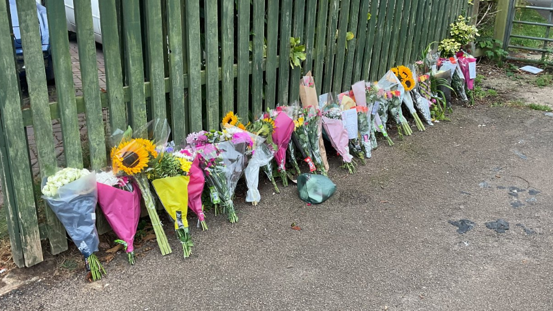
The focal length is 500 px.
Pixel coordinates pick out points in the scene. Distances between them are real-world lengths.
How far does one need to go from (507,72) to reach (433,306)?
5933mm

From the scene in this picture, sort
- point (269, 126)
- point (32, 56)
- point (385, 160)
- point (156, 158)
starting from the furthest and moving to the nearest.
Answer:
point (385, 160) > point (269, 126) > point (156, 158) > point (32, 56)

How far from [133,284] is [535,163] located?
3.77 meters

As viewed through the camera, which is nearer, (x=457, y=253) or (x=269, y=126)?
(x=457, y=253)

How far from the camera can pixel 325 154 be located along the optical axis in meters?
4.36

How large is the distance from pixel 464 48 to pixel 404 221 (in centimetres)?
434

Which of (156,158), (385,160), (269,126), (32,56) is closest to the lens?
(32,56)

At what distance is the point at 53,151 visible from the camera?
2838mm

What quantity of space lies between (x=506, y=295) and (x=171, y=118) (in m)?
2.37

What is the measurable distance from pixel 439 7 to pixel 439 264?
4158 mm

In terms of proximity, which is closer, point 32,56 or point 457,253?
point 32,56

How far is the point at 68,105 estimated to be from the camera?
2822 mm

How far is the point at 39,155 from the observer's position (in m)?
2.79

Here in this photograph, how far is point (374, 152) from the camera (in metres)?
4.87

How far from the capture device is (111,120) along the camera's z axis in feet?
10.1

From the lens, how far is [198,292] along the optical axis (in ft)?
9.29

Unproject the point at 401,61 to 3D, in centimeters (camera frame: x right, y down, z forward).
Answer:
(148, -112, 595)

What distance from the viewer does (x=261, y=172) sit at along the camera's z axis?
424 cm

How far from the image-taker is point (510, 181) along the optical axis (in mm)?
4305

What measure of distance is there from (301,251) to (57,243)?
1.50 m

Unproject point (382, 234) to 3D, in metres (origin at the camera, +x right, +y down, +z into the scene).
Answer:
(0.74, 0.54, 3.47)

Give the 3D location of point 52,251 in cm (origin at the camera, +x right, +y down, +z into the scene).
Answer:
(-135, 58, 302)
